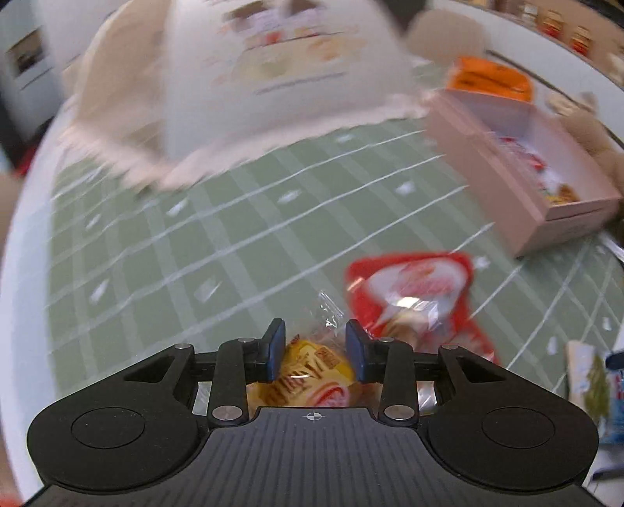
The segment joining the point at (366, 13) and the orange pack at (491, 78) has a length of 22.6 cm.
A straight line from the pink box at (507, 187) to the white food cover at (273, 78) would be 27.4 cm long.
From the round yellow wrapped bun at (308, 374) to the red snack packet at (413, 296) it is 8.7 cm.
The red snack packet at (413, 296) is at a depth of 17.4 cm.
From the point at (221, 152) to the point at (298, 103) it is 10.8 cm.
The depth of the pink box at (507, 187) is 20.7 cm.
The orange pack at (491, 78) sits 34.3 cm from the camera.
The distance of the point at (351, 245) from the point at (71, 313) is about 25.1 cm.
